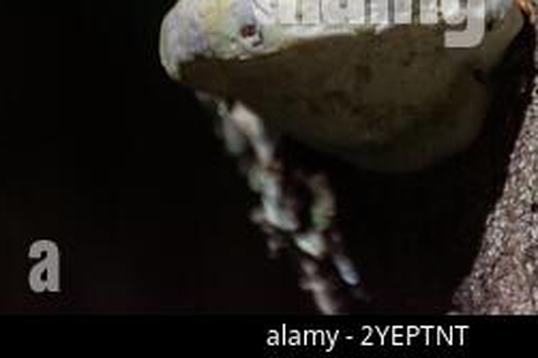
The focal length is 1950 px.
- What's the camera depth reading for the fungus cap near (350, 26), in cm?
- Roughly 41.8 centimeters from the viewpoint.
